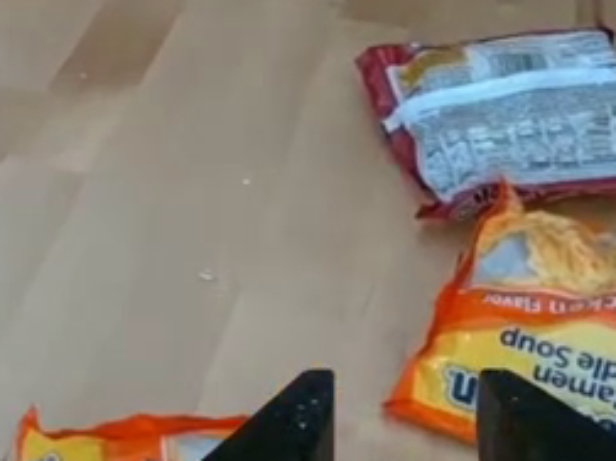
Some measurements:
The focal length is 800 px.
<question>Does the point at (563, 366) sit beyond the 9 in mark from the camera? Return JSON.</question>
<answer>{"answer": true}</answer>
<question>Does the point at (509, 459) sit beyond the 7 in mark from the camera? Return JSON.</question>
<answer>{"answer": false}</answer>
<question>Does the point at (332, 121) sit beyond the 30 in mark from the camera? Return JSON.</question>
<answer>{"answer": false}</answer>
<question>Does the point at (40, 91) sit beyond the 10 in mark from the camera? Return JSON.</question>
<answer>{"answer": true}</answer>
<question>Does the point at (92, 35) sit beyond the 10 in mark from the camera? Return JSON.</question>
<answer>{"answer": true}</answer>
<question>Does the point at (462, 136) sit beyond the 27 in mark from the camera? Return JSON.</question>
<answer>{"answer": false}</answer>
